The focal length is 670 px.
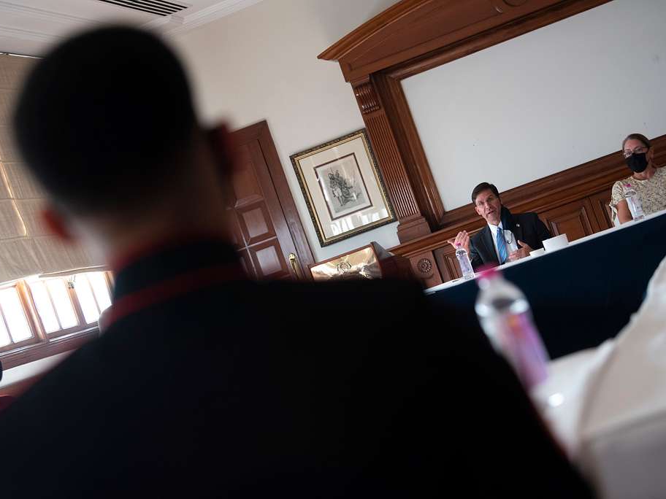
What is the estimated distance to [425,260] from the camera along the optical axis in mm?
5609

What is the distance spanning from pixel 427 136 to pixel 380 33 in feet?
3.20

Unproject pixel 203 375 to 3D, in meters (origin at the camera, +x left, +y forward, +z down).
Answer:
(0.10, 0.54, 0.10)

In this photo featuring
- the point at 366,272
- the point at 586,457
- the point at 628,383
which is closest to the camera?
the point at 586,457

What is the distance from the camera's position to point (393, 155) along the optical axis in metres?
5.72

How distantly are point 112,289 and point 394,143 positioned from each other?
5204 mm

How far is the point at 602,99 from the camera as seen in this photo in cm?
564

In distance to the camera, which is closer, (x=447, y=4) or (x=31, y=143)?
(x=31, y=143)

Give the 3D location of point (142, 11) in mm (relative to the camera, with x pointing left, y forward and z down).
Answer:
(1666, 5802, -2081)

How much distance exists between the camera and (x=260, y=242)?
6.16 meters

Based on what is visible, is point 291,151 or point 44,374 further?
point 291,151

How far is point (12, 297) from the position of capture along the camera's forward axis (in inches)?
203

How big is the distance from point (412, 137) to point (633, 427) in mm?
5193

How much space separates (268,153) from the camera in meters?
6.06

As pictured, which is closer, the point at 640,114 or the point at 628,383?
the point at 628,383

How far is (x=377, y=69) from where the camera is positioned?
18.1 feet

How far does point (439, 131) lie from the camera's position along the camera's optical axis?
19.1 feet

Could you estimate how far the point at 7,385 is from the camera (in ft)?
15.4

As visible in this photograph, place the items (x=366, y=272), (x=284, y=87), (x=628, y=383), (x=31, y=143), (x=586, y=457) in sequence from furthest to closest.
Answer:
1. (x=284, y=87)
2. (x=366, y=272)
3. (x=628, y=383)
4. (x=586, y=457)
5. (x=31, y=143)

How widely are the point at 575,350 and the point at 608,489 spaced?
93.8 inches

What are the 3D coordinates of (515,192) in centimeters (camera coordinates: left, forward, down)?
(-157, 575, -49)

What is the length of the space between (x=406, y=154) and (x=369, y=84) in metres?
0.68

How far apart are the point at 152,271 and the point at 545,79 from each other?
566 cm
